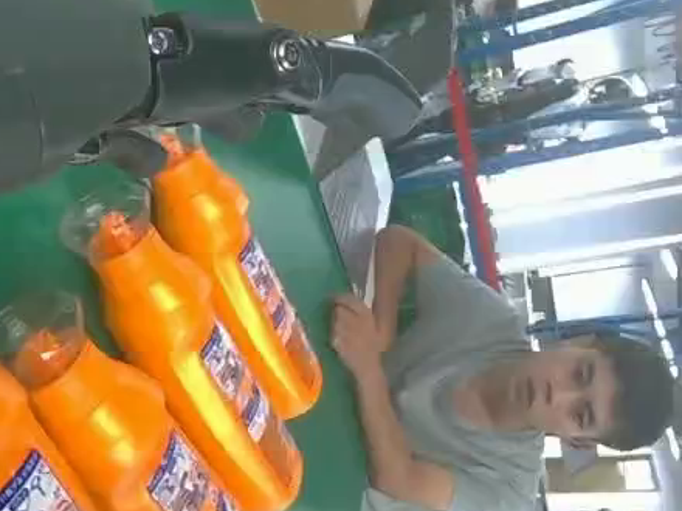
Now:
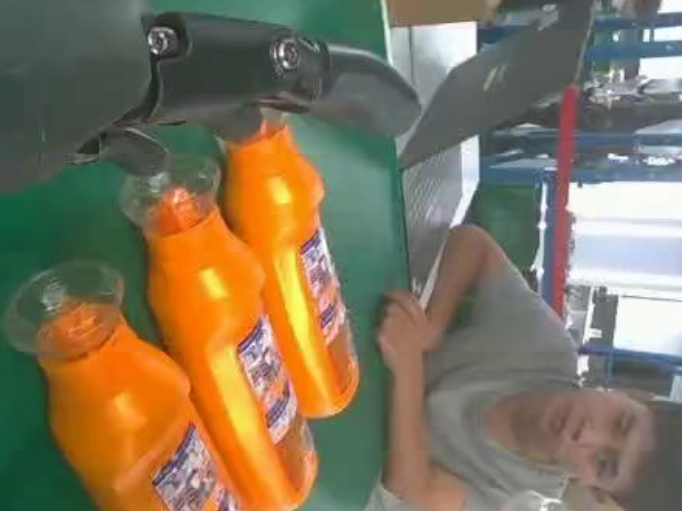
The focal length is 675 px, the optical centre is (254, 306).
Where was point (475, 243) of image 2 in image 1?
[402, 241]
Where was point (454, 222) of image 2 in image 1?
[378, 227]
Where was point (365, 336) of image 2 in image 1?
[319, 341]
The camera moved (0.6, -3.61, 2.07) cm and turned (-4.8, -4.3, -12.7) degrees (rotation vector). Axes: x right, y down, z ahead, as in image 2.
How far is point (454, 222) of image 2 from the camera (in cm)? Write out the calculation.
Match in image 1: (378, 227)
Lens distortion: small
Without the rotation = (378, 227) rotated by (4.8, 4.3, 12.7) degrees = (454, 203)
Disparity in y = 203 - 222 = -19 px
Pixels from centre = 203 - 306 = -103 px
Depth = (focal length * move down - pixels from centre * move ahead) / disparity = (675 * (-3.61) - (-103) * 2.07) / (-19) = (-2436.75 - (-213.21)) / (-19) = -2223.54 / (-19) = 117.0 cm
